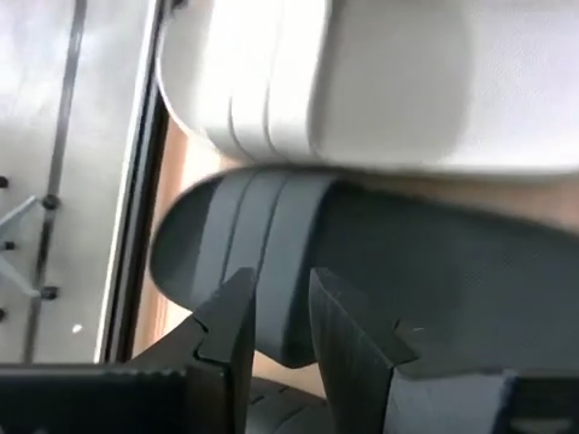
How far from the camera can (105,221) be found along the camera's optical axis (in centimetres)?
152.1

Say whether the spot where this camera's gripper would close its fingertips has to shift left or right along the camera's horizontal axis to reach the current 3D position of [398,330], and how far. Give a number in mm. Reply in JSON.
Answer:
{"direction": "right", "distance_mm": 19}

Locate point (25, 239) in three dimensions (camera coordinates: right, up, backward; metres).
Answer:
(-1.236, -0.104, -1.715)

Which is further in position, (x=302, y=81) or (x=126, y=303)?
(x=126, y=303)

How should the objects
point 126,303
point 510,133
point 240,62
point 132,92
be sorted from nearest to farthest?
point 510,133
point 240,62
point 126,303
point 132,92

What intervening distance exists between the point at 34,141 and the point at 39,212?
338mm

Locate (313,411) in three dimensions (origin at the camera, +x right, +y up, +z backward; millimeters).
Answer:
(11, -98, -196)

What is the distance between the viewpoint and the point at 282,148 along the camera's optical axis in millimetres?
188

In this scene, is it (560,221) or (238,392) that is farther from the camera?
(560,221)

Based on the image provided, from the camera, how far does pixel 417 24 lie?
0.611 ft

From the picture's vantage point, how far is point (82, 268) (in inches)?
61.61

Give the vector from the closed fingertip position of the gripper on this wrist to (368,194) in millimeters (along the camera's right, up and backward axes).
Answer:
(37, 31, -80)

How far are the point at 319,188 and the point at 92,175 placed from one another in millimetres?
1632

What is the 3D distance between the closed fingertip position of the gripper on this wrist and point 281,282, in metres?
0.056

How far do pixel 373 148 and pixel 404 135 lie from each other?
0.049 ft

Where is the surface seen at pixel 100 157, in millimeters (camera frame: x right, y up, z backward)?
(-779, 247, -1545)

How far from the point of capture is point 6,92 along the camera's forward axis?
181.3cm

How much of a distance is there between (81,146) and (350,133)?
1.695 m

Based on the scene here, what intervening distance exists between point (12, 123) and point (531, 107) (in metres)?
2.216

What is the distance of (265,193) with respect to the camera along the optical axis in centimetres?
17.9

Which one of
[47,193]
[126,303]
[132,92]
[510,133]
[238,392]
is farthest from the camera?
[47,193]

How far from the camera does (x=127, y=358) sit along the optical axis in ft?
1.079

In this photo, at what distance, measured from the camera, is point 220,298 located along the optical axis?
81mm

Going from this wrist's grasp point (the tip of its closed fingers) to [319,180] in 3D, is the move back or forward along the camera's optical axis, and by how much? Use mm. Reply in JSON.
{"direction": "forward", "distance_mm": 60}

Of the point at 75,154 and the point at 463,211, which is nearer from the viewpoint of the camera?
the point at 463,211

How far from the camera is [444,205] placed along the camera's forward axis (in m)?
0.181

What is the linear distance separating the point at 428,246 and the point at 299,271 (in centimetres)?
6.1
